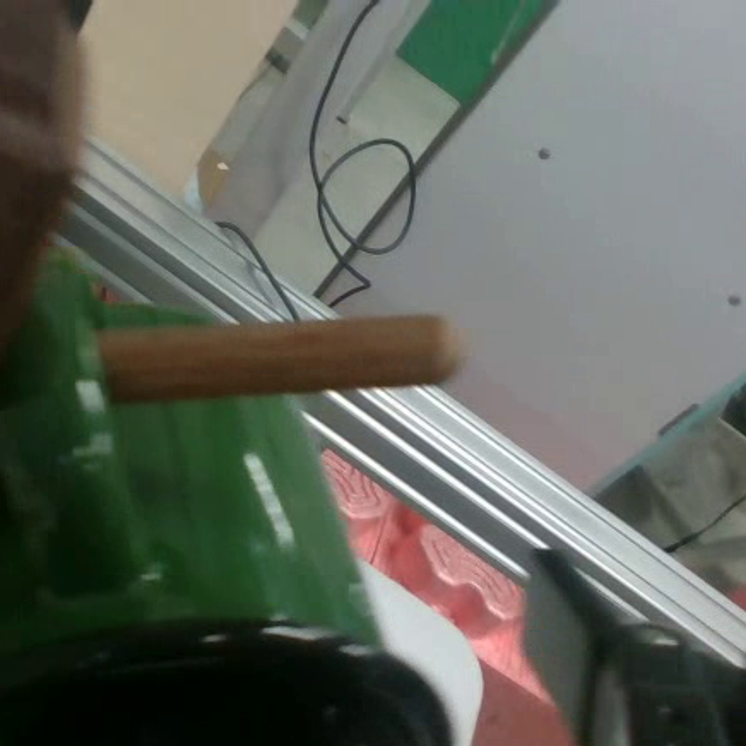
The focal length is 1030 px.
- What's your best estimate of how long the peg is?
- Roughly 4.4 cm at its longest.
